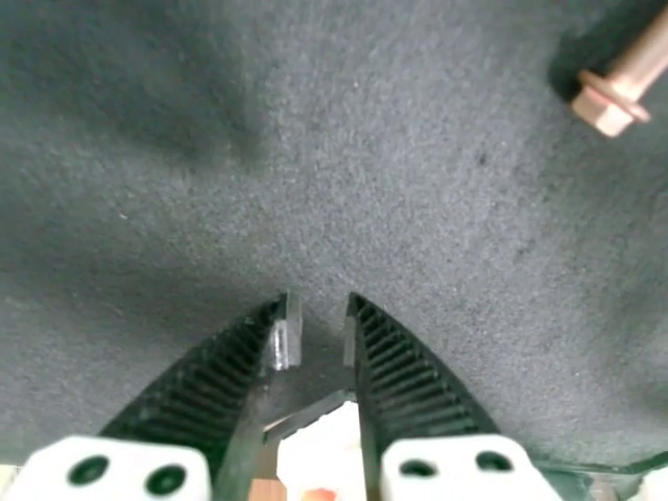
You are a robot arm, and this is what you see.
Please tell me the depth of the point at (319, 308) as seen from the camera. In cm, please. roughly 17.7 cm
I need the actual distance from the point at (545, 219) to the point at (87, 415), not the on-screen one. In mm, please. roughly 210 mm
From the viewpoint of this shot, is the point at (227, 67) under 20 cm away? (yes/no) yes
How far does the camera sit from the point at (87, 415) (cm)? roughly 21.6 cm
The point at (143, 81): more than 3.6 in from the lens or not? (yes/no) yes
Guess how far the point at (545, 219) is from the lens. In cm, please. roughly 15.6 cm
